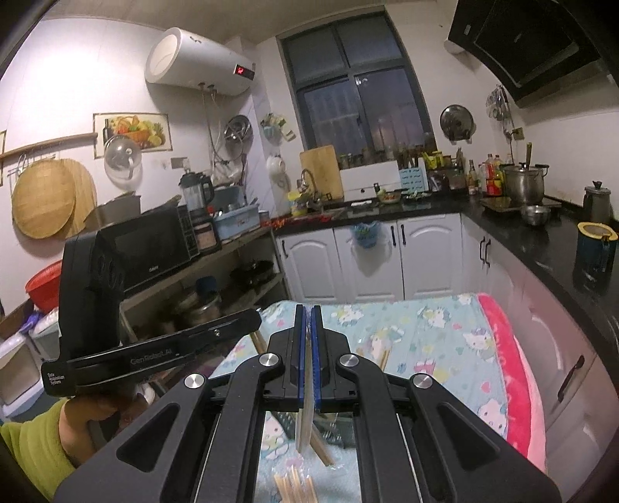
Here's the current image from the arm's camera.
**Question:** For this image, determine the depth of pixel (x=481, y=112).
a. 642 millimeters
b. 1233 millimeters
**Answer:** b

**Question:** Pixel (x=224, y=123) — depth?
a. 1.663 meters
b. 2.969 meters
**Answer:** a

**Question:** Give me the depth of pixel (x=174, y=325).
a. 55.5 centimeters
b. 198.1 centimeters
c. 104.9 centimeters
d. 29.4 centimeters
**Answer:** c

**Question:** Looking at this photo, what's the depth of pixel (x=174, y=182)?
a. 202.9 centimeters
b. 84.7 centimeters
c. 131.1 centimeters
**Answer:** c

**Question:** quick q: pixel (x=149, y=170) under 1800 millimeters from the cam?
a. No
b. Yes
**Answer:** b

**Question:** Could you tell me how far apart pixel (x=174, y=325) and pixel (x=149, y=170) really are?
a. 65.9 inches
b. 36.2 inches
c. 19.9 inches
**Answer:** b

